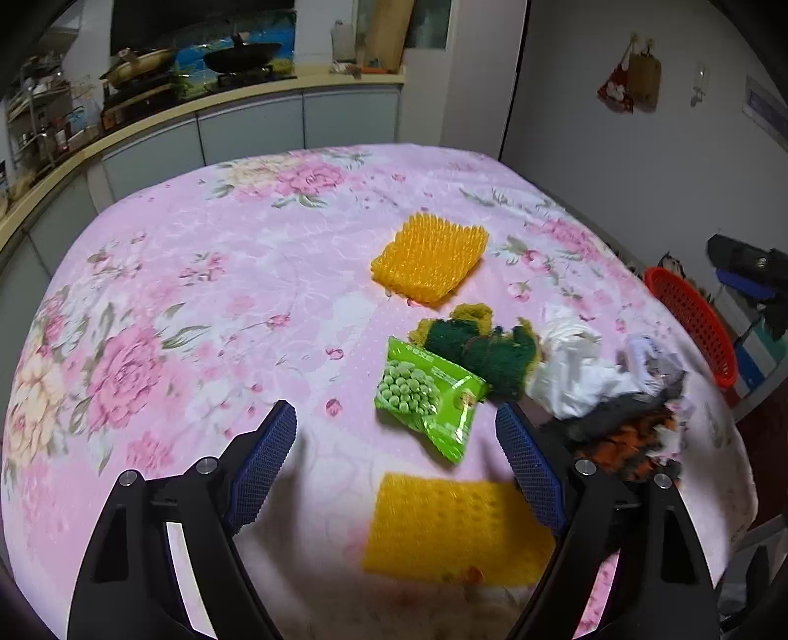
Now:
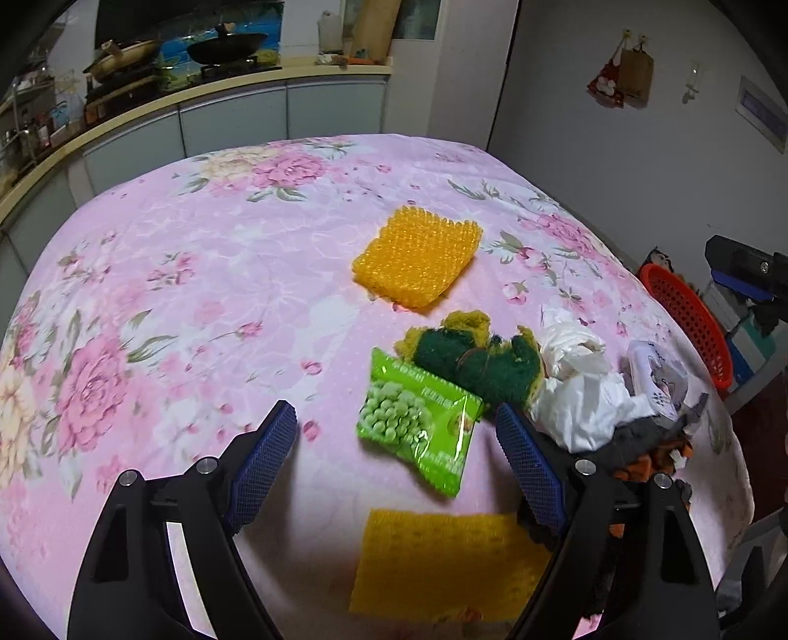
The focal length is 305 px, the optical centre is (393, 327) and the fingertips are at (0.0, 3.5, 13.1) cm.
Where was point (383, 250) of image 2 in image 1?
[399, 252]
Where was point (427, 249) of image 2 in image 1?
[438, 251]
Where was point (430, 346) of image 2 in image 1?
[439, 334]
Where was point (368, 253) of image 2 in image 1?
[385, 254]
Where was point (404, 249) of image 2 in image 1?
[417, 251]
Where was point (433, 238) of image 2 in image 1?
[443, 241]
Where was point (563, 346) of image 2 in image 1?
[560, 336]
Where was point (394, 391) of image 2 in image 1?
[407, 369]
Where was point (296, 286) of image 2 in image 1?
[320, 283]
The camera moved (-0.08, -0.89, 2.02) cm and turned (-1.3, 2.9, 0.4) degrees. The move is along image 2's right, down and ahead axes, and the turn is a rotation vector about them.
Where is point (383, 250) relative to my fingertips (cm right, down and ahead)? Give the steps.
Same point in image 1: (399, 252)
Lens distortion: small
Corrected for the turn = (399, 252) rotated by (1.3, -2.9, -0.4) degrees = (383, 245)
Shift in y = 245 - 250 = -5 px, too small to triangulate
Estimated depth ≈ 18.3 cm
Right of the camera = (x - centre x) * depth / focal length = (383 - 393) * 18.3 / 305 = -0.6 cm
Down from the camera = (y - centre y) * depth / focal length = (250 - 327) * 18.3 / 305 = -4.6 cm
Offset = (right, down, depth) - fingertips = (-0.6, -4.6, 18.3) - (0.0, 3.5, 13.1) = (-0.6, -8.1, 5.2) cm
Would the fingertips close on that exact spot? no
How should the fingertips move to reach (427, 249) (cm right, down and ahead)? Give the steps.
Same point in image 1: (438, 251)
Lens distortion: small
Corrected for the turn = (438, 251) rotated by (1.3, -2.9, -0.4) degrees = (422, 244)
Shift in x = 422 - 427 = -5 px, too small to triangulate
Estimated depth ≈ 18.6 cm
Right of the camera ≈ 2.2 cm
Down from the camera ≈ -4.9 cm
Offset = (right, down, depth) - fingertips = (2.2, -4.9, 18.6) - (0.0, 3.5, 13.1) = (2.2, -8.4, 5.5) cm
Would the fingertips close on that exact spot? no
